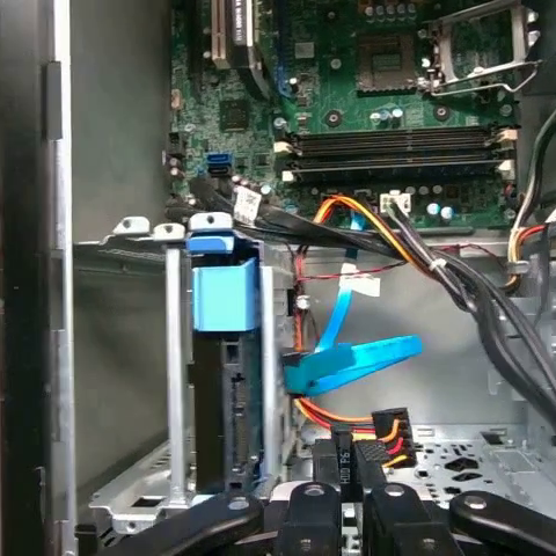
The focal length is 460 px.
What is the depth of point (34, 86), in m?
0.178
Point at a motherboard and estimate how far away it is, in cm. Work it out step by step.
Location: (305, 101)
Opposite edges: (171, 105), (516, 116)
Span in the image = sqrt((516 - 171)**2 + (116 - 105)**2) = 345 px
Real span ~ 24.3 cm
Depth = focal length * real span / span in the image = 460 * 24.3 / 345 = 32.4 cm
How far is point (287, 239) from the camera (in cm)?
26.8
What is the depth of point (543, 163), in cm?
31.3
